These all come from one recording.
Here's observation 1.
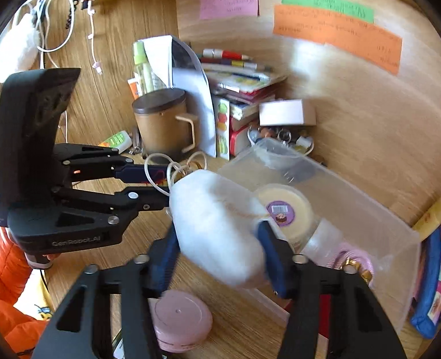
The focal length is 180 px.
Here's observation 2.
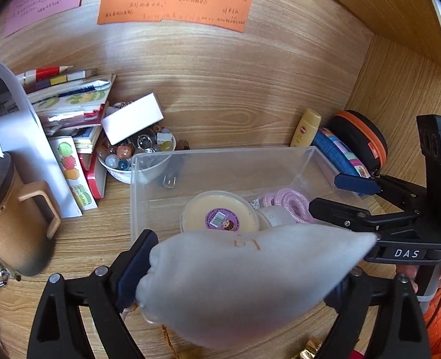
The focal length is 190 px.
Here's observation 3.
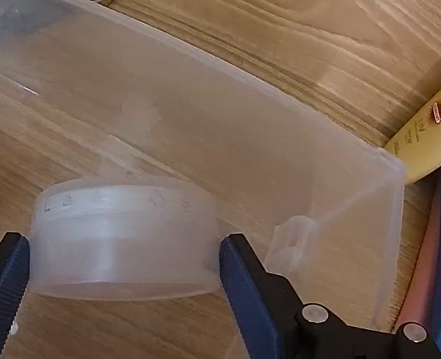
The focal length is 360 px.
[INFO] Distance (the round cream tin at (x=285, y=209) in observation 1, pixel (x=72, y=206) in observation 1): 175 millimetres
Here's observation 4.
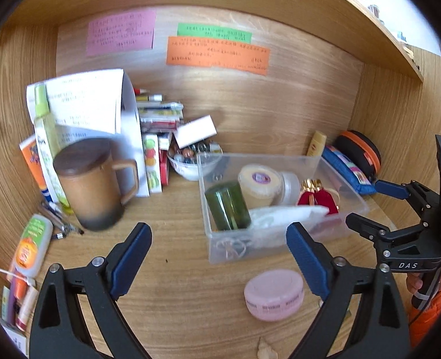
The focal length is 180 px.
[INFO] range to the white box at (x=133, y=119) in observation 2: 192 millimetres
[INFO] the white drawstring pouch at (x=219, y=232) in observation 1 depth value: 87 millimetres
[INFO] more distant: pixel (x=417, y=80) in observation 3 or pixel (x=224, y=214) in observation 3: pixel (x=417, y=80) in observation 3
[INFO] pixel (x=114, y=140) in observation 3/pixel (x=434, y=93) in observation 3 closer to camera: pixel (x=114, y=140) in observation 3
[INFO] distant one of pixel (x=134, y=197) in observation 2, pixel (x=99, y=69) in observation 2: pixel (x=99, y=69) in observation 2
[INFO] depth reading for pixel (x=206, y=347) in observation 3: 153 millimetres
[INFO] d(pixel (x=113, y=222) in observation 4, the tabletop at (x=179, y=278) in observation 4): 131 millimetres
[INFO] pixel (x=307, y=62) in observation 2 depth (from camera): 278 millimetres
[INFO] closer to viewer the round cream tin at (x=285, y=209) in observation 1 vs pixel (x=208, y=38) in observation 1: the round cream tin at (x=285, y=209) in observation 1
